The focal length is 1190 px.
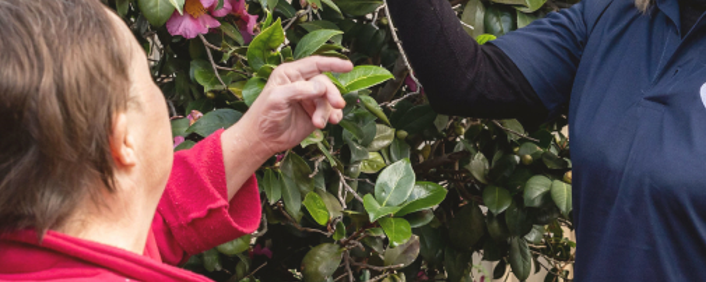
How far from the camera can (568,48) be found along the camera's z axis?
66.7 inches

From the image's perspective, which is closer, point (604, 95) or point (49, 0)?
point (49, 0)

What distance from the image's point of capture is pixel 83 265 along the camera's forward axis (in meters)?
1.05

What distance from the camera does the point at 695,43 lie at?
1.49 meters

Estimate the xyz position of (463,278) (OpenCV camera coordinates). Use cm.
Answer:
(19, 23, 200)

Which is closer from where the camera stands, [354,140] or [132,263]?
[132,263]

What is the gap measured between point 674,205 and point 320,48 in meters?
0.51

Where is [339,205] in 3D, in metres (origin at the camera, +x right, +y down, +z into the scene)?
(-0.02, 0.09, 1.64)

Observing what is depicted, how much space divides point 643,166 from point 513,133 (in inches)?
19.8

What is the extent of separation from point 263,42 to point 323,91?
0.57ft

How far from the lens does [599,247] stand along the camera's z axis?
58.1 inches

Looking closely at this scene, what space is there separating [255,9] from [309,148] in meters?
0.29

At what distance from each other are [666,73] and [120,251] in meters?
0.77

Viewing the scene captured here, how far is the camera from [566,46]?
1.70m

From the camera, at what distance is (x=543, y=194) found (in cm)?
182

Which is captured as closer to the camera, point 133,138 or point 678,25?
point 133,138

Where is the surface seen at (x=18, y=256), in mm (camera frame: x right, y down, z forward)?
(-289, 100, 1055)

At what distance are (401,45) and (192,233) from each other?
44 cm

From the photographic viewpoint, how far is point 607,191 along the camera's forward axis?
1471 millimetres

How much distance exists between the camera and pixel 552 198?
1808 mm

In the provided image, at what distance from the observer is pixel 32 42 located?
103 cm
